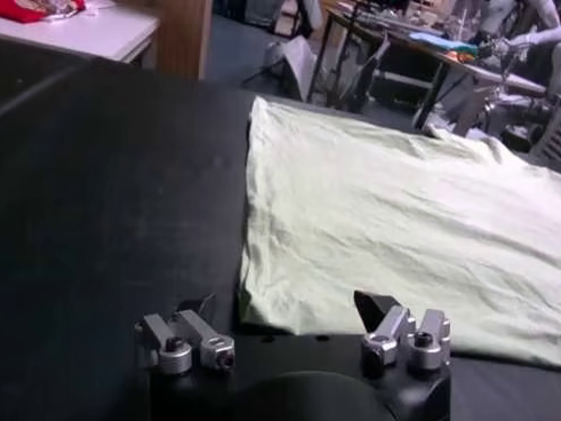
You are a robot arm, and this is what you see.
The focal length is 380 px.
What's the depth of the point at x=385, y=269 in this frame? Approximately 316 mm.
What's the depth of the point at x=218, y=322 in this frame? Approximately 235 mm.
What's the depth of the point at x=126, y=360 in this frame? Approximately 199 mm.
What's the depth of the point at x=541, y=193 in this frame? Approximately 566 mm.
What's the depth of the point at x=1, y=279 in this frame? Approximately 221 mm.
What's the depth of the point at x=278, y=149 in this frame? Approximately 473 mm.
